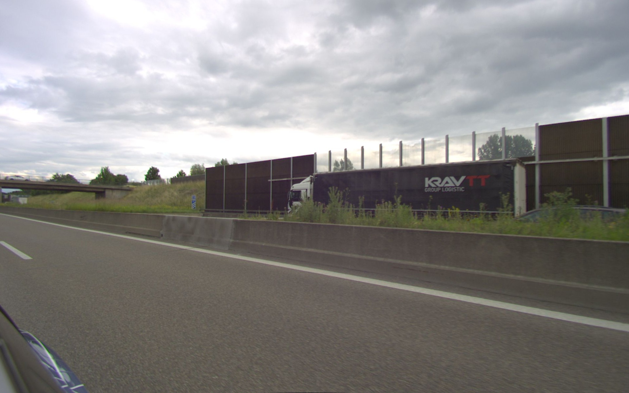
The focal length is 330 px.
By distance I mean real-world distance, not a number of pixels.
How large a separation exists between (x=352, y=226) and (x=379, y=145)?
2423 centimetres

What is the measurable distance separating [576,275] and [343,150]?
2885 cm

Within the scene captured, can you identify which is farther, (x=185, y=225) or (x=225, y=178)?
(x=225, y=178)

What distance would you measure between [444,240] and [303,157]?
31146 mm

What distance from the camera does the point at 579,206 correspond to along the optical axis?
6828 millimetres

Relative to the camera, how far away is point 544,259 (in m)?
4.83

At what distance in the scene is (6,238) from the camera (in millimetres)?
13990

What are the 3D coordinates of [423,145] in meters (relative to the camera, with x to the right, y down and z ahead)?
(9.67, -4.10, 27.67)

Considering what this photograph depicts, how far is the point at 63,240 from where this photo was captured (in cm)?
1297

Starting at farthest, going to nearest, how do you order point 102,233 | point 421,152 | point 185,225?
1. point 421,152
2. point 102,233
3. point 185,225

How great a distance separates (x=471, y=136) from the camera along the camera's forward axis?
25.1 meters

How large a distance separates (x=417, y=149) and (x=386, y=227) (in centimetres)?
2296

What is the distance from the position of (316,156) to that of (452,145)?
14382mm

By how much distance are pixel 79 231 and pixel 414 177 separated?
62.3ft

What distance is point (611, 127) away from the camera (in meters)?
19.8

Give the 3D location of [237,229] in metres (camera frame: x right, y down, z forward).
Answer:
(-2.18, 0.99, 9.83)

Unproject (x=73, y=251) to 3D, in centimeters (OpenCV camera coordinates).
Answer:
(-723, 168, 1001)

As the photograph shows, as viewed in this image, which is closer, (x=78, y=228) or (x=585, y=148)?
(x=78, y=228)

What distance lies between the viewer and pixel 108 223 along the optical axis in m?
17.1

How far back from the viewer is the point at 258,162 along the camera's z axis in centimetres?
4156

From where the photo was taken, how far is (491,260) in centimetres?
524

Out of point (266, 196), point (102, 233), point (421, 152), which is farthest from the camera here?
point (266, 196)

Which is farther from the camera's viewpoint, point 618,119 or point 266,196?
point 266,196
